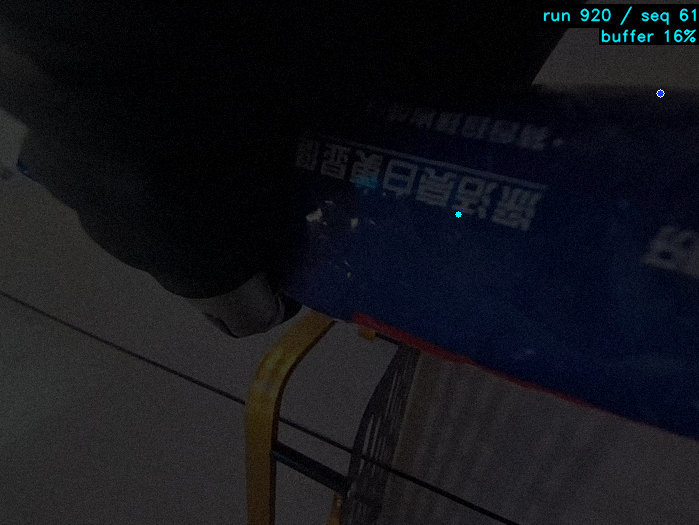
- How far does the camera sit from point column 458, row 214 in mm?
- 54 millimeters
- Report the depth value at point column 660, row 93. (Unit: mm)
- 49 millimeters
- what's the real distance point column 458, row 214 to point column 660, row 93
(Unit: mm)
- 33 millimeters
